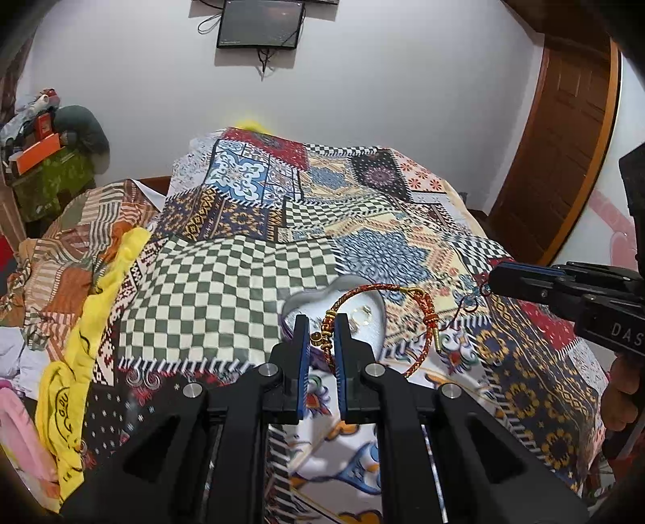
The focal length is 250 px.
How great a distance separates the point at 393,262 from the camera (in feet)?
1.029

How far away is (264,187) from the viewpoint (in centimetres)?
48.1

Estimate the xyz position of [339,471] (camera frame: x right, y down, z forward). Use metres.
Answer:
(0.012, 0.160, 0.135)

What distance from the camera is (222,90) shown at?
3.264 feet

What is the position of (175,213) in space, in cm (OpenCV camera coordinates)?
(-27.2, -8.4, 39.5)

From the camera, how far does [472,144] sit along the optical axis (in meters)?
1.499

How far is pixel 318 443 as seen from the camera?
153mm

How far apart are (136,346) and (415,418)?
10.35 inches

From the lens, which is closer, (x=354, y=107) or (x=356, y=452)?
(x=356, y=452)

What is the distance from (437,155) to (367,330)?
172.8 cm

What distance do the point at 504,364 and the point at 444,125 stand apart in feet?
5.560

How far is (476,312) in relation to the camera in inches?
9.44

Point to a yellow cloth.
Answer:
(96, 306)

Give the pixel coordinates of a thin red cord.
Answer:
(469,304)

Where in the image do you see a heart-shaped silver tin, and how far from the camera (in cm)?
(372, 329), 22.1 cm

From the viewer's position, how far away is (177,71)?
0.837m

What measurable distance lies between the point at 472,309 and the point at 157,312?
1.133 ft

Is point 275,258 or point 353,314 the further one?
point 275,258

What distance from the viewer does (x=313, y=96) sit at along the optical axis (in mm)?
1142

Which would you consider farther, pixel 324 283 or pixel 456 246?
pixel 456 246

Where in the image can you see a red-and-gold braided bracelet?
(423, 306)

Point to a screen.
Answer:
[260, 24]

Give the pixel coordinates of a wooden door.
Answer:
[564,161]
